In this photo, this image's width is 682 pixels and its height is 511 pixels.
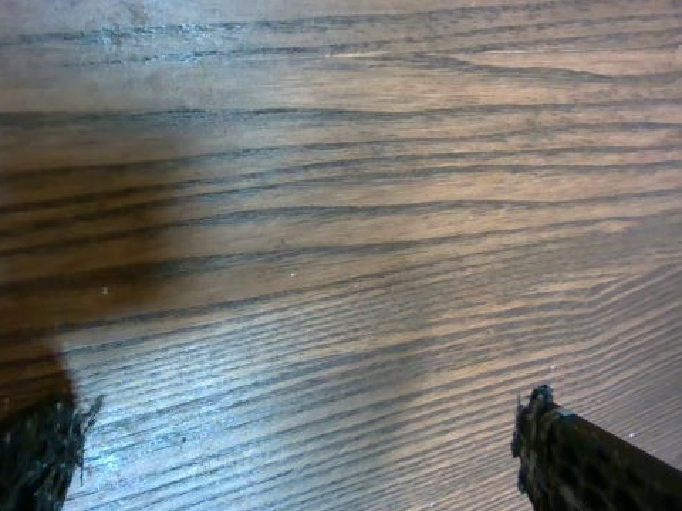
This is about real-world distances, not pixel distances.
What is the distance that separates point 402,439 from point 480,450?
3.3cm

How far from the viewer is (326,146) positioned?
10.6cm

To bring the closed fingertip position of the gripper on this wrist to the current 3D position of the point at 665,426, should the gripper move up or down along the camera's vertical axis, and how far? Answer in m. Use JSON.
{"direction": "down", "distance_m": 0.037}

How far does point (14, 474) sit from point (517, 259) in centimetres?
13.2

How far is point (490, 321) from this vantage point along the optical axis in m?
0.14

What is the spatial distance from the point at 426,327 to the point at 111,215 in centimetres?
8.6

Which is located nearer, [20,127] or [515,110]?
[20,127]

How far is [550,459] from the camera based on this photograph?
90 millimetres

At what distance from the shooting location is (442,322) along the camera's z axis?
5.26 inches

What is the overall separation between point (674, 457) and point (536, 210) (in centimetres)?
15.0

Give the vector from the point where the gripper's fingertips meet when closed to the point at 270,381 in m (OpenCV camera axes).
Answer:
(-0.009, -0.003, 0.018)

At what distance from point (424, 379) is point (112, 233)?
9.3 cm

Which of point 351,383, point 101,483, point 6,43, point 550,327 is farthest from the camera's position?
point 550,327

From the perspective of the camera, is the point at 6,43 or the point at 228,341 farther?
the point at 228,341

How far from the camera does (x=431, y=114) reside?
11.7cm

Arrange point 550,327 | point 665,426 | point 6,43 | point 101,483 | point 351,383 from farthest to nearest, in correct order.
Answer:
1. point 665,426
2. point 550,327
3. point 351,383
4. point 101,483
5. point 6,43

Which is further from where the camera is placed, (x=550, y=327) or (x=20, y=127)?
(x=550, y=327)

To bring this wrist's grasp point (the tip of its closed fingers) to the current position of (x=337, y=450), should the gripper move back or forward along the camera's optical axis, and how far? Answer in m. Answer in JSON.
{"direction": "forward", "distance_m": 0.032}

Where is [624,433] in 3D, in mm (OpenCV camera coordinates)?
(110, 70, 188)

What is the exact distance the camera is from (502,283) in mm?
140

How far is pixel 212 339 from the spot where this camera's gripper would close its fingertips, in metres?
0.03

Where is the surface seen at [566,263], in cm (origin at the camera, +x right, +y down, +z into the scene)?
(7.1, 0.2, 15.1)

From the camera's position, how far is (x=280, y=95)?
9.9cm

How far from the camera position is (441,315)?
0.435 ft

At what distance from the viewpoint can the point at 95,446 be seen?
0.318 ft

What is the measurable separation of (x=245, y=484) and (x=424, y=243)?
78 millimetres

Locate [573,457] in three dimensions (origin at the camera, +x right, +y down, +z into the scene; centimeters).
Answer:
(4.0, 3.5, 8.3)
